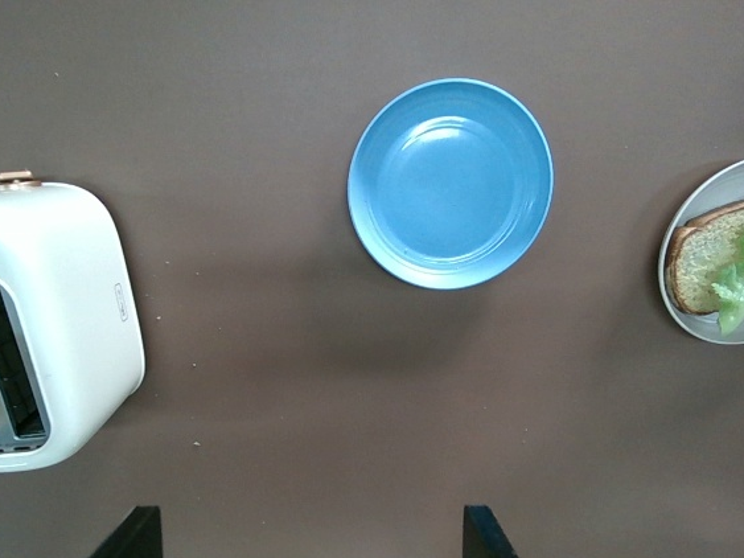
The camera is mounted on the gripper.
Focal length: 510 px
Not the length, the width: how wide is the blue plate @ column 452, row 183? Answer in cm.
Side to side, the width of the blue plate @ column 452, row 183 is about 19.8 cm.
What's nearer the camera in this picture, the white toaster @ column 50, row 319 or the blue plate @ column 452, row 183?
Comparing the white toaster @ column 50, row 319 with the blue plate @ column 452, row 183, the nearer to the camera is the white toaster.
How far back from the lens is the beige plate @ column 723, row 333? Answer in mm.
The camera sees the beige plate @ column 723, row 333 at a depth of 553 mm.
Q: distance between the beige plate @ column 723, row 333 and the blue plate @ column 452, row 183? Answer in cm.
The real-world distance between the beige plate @ column 723, row 333 and the blue plate @ column 452, row 183 is approximately 34.4 cm.
